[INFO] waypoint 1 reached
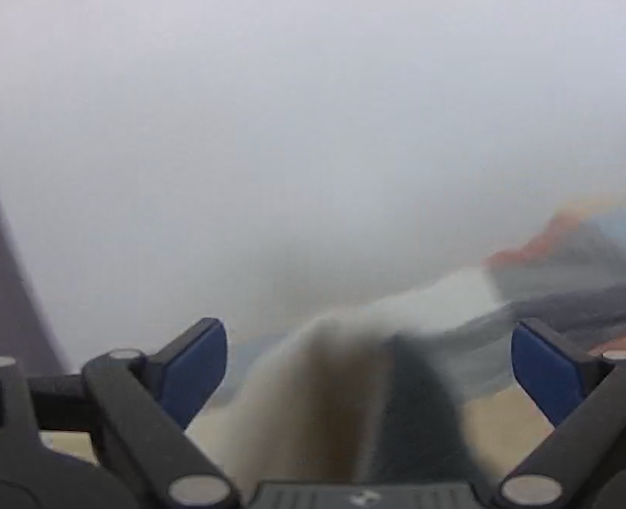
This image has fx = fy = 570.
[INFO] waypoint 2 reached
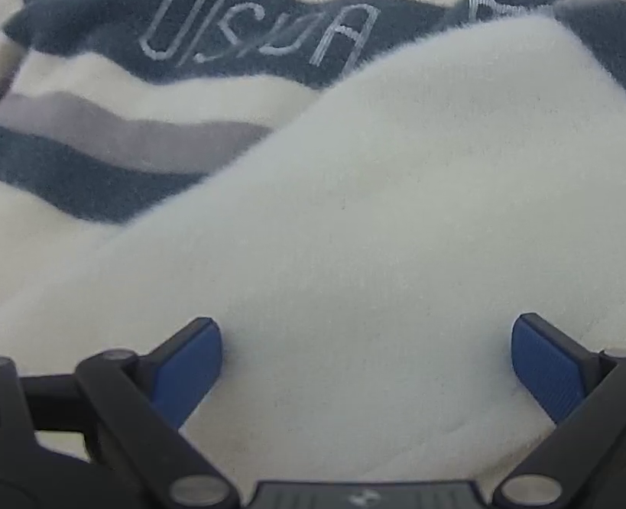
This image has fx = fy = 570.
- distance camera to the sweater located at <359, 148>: 7 in
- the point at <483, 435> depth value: 5 in
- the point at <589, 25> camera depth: 7 in
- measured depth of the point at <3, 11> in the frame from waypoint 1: 45 in
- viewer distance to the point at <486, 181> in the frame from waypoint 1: 45 in
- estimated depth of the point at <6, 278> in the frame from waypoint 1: 52 in
